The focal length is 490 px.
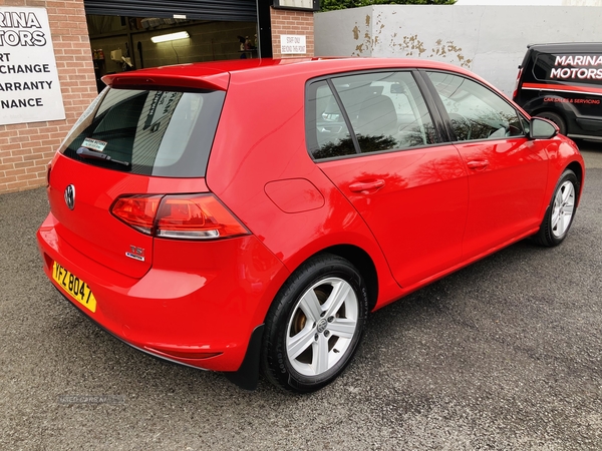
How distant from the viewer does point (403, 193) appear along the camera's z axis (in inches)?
103

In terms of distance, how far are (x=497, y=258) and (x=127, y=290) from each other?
3.19m

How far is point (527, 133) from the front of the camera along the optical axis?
11.8ft

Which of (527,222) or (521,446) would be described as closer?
(521,446)

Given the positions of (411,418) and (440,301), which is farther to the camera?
(440,301)

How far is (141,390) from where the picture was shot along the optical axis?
247 centimetres

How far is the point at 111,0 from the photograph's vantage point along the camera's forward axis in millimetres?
6941

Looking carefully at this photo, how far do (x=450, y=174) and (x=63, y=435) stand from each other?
2.39 meters

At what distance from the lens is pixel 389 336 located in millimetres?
2984

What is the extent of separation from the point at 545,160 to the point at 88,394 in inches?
137

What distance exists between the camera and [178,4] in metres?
7.72

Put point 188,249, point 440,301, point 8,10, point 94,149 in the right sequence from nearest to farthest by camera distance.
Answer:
point 188,249 < point 94,149 < point 440,301 < point 8,10

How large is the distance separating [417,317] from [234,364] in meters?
1.51

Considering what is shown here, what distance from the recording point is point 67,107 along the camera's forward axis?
6.52m

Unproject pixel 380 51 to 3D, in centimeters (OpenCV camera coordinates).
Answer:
(192, -419, 1188)

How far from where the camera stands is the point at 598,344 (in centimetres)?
290

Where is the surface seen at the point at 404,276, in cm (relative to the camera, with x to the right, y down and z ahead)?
(59, 29, 279)

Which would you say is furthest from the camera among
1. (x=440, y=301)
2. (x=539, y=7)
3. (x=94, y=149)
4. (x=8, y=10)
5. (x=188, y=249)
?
(x=539, y=7)

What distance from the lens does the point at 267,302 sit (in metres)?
2.09

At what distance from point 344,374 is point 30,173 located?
5.53 m

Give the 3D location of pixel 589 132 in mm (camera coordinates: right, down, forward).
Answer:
(5212, -1677, 8922)

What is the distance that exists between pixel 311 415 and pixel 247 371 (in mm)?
417

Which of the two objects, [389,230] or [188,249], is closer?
[188,249]
